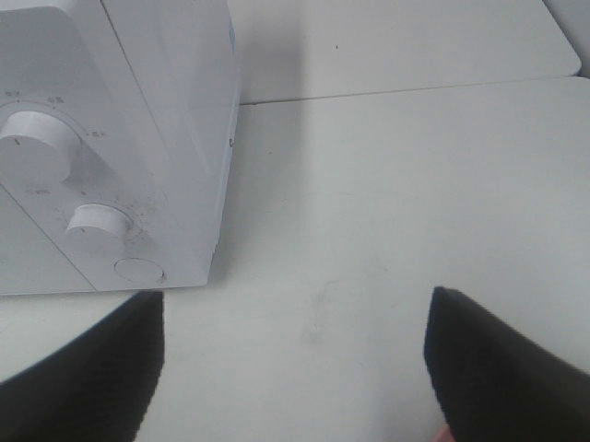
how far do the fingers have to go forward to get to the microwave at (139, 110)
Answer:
15.6 centimeters in the pointing direction.
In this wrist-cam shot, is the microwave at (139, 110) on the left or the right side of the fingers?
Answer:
Left, no doubt.
